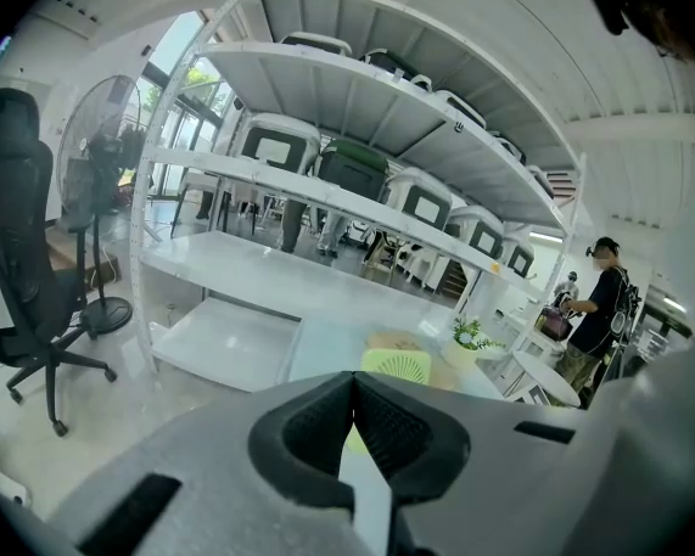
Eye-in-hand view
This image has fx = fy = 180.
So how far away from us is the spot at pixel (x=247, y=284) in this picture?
59.2 centimeters
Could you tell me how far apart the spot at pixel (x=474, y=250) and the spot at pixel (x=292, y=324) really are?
117.5 centimeters
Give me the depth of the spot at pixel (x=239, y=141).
54.4 centimeters
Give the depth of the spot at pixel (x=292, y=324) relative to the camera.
126.2 centimeters
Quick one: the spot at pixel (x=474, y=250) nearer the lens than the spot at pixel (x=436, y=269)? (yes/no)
yes
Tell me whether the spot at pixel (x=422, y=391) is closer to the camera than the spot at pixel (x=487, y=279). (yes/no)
yes
